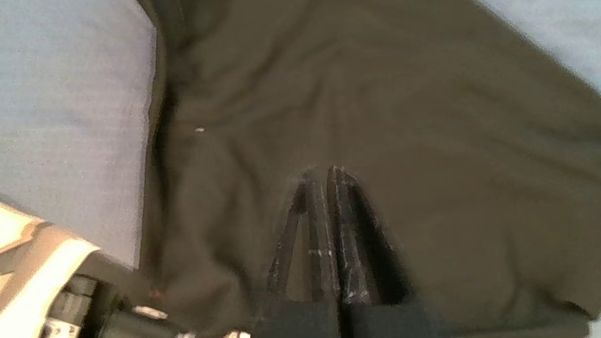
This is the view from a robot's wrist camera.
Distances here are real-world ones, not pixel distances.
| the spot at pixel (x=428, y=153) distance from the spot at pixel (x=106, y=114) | 206 millimetres |
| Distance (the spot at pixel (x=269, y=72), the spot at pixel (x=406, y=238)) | 135 millimetres |
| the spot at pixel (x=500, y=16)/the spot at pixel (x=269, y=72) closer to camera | The spot at pixel (x=269, y=72) |
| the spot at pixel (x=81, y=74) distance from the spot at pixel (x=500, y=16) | 273 millimetres |
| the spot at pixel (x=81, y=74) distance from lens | 244 millimetres |
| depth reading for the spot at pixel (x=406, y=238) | 256 millimetres |
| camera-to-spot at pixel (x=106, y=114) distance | 252 millimetres |
